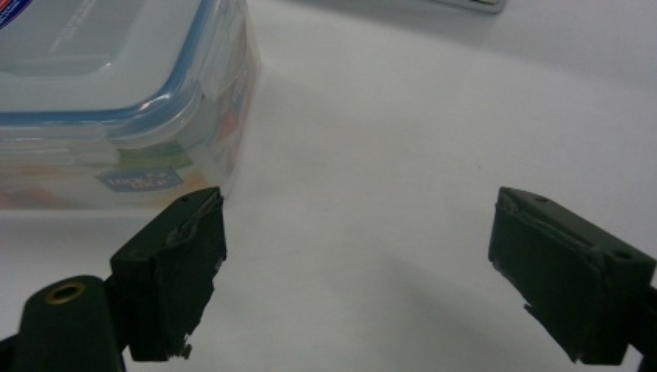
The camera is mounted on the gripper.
(1) Tell me the distance from the camera to the spot at (302, 44).
Solution: Roughly 0.22 m from the viewpoint.
(2) The spot at (30, 220) is how far from the camera?
Solution: Estimated at 0.17 m.
(3) How far away from the viewer does the spot at (403, 254) sit?
Solution: Close to 0.15 m.
